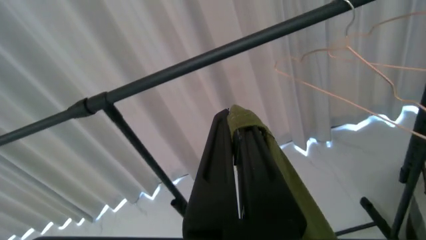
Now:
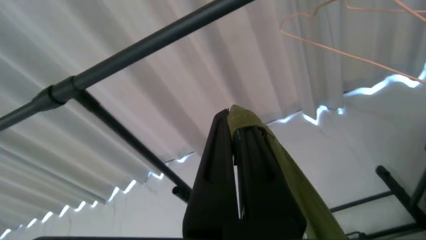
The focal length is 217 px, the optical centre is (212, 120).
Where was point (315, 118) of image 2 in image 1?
[305, 149]
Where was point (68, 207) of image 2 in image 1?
[52, 224]
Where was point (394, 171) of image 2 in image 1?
[377, 204]
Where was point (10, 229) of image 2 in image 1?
out of view
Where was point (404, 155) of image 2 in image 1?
[385, 188]
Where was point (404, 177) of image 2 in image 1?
[386, 210]
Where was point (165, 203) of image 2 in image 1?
[155, 224]
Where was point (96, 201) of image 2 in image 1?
[83, 219]
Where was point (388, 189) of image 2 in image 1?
[371, 220]
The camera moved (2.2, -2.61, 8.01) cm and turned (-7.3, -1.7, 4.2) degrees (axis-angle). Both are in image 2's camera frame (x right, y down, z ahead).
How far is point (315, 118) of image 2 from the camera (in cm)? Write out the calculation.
In image 1: (305, 149)
Lens distortion: small
Corrected for the turn = (305, 149) rotated by (7.3, 1.7, -4.2) degrees = (313, 114)
Disparity in y = 114 − 118 = -4 px, too small to triangulate
Depth ≈ 138.9 cm
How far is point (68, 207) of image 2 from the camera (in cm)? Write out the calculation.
In image 1: (52, 224)
Lens distortion: small
Corrected for the turn = (52, 224) rotated by (7.3, 1.7, -4.2) degrees = (76, 200)
Disparity in x = 76 − 68 = 8 px, too small to triangulate
Depth ≈ 184.7 cm
